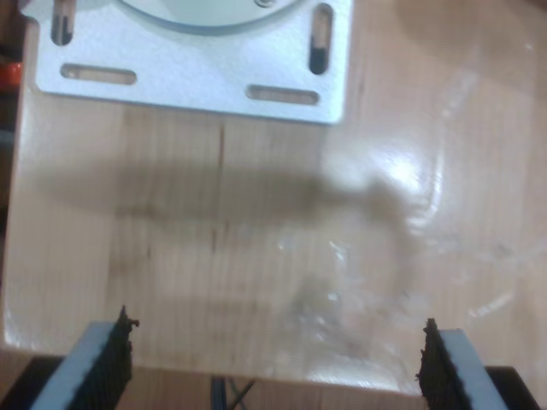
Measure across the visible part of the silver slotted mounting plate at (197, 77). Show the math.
Real span ~ 12.7 cm
Opposite edges: (36, 62), (347, 62)
Span in pixels = 347 - 36 = 311 px
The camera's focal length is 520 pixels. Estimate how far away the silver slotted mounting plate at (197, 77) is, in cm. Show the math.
Distance from the camera = focal length * real span / span in pixels = 520 * 12.7 / 311 = 21.2 cm
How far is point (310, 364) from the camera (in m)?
0.226
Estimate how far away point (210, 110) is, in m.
0.216
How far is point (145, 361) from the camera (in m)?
0.223
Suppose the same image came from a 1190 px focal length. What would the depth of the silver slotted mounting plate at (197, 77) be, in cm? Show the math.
Distance from the camera = focal length * real span / span in pixels = 1190 * 12.7 / 311 = 48.6 cm
